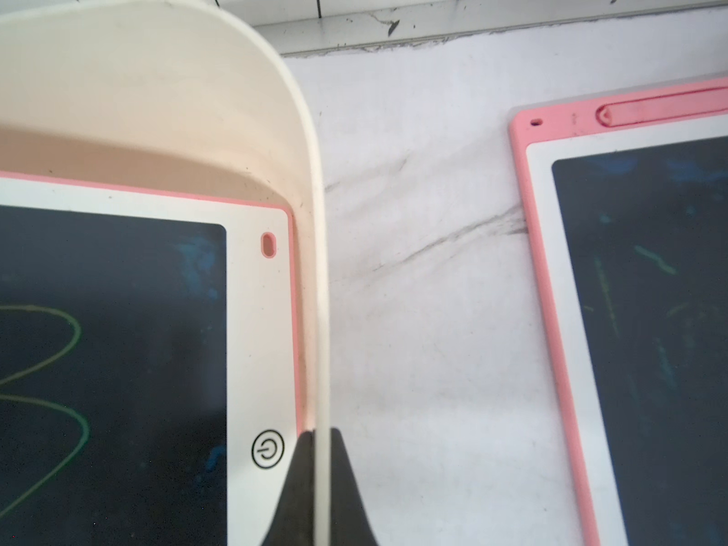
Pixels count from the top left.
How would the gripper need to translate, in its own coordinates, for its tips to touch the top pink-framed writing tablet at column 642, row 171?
right 12.6 centimetres, up 6.7 centimetres, forward 6.2 centimetres
